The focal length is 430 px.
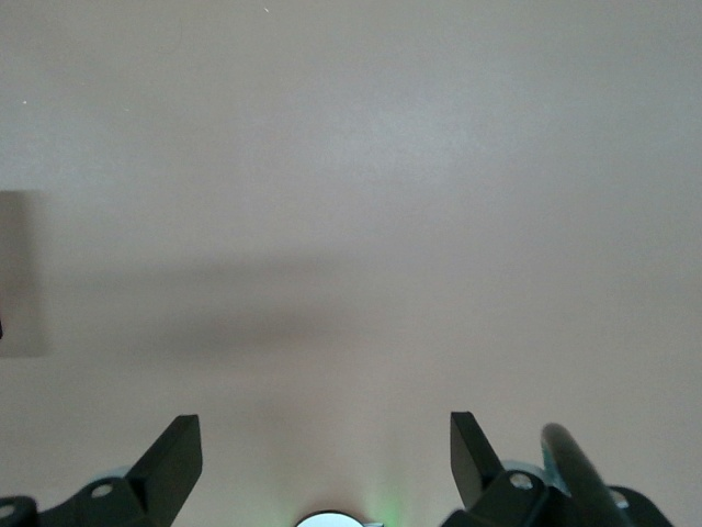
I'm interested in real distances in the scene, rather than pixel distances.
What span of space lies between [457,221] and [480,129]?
0.14 m

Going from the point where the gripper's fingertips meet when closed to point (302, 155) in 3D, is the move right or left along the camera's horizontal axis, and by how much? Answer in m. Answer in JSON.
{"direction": "left", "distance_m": 0.063}

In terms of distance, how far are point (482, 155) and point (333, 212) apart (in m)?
0.23

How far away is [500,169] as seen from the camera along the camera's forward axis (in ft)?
2.04

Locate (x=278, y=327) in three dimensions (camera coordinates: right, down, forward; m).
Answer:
(-0.116, 0.096, 0.653)

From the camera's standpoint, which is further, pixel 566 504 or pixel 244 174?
pixel 244 174

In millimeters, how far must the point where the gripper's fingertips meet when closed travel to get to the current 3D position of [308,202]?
485

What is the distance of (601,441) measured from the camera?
705 mm

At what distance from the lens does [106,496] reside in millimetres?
101

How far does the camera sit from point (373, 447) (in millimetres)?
694

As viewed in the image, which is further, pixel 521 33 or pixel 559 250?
pixel 559 250

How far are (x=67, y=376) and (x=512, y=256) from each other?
2.344ft

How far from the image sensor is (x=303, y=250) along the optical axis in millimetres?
634

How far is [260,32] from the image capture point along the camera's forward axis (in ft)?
1.90

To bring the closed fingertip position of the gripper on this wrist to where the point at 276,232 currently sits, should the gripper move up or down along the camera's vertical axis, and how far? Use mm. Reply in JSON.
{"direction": "up", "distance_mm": 108}

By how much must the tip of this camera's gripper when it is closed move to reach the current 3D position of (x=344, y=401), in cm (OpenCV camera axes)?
(-0.3, 15.8, 51.4)

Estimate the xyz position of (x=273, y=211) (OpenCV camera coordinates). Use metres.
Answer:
(-0.117, -0.079, 0.622)

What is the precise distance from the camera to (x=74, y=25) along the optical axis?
0.57m

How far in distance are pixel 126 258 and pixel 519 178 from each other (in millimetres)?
594

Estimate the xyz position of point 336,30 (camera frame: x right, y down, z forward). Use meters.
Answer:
(-0.024, -0.323, 0.581)

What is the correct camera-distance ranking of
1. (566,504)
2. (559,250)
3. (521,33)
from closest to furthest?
(566,504) → (521,33) → (559,250)

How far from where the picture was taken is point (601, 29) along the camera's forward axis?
23.22 inches

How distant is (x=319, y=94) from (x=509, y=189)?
30.8 cm

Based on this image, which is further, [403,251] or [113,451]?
[113,451]

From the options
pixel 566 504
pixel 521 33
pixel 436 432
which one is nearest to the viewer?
pixel 566 504

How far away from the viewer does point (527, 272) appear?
650mm

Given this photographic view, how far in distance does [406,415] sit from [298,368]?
7.51 inches
